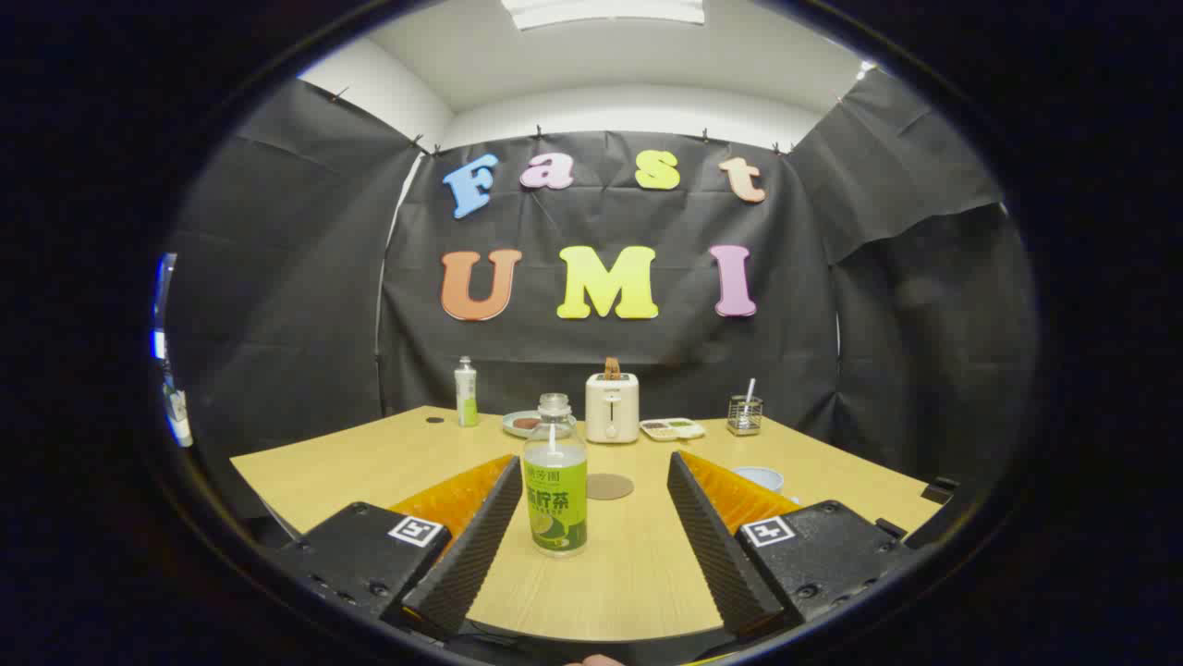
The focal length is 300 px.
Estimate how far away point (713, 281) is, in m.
0.95
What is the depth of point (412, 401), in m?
0.89
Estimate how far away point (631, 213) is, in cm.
96.4
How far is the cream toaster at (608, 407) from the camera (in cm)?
64.0
